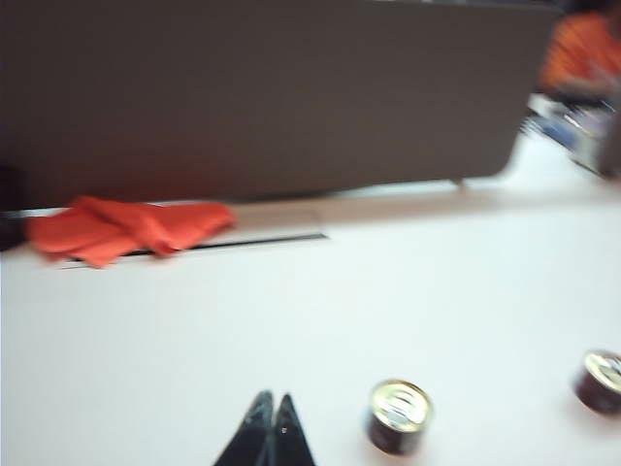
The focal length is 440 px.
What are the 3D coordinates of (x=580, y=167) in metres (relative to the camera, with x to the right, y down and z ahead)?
(0.606, -0.155, 1.025)

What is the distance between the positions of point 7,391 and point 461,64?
0.75 meters

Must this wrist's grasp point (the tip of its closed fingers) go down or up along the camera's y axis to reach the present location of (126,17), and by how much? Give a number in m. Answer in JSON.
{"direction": "up", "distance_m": 0.318}

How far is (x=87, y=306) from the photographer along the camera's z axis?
0.54 meters

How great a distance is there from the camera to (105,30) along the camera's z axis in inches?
22.64

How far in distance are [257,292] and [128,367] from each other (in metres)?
0.18

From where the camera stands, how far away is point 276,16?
2.014ft

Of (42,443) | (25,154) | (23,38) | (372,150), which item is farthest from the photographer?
(372,150)

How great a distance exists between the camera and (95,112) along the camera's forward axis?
631 millimetres

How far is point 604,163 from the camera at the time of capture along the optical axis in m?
0.95

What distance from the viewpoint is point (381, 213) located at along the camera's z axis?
0.79m

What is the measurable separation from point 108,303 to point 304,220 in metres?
0.33

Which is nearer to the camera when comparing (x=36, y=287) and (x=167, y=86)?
(x=36, y=287)

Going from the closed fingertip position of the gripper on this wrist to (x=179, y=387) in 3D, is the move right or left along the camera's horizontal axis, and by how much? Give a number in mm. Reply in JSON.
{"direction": "left", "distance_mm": 130}

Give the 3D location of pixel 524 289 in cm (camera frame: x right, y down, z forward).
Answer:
(28.4, 7.7, 61.2)

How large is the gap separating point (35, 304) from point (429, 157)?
0.66 meters

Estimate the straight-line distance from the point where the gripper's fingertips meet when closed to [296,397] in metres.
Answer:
0.37

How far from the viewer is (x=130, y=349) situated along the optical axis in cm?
48.6

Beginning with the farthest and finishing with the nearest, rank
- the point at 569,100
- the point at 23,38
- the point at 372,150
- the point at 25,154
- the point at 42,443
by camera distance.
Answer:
the point at 569,100 > the point at 372,150 > the point at 25,154 > the point at 23,38 > the point at 42,443

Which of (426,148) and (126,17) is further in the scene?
(426,148)

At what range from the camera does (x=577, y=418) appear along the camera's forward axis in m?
0.43

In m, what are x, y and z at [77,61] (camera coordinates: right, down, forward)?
(-0.321, -0.229, 0.588)

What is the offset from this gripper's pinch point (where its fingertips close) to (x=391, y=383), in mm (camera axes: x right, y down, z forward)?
(77, 102, 318)

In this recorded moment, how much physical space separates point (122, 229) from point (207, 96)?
0.780 feet

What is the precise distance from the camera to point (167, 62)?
0.62 m

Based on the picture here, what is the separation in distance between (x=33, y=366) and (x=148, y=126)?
0.36 meters
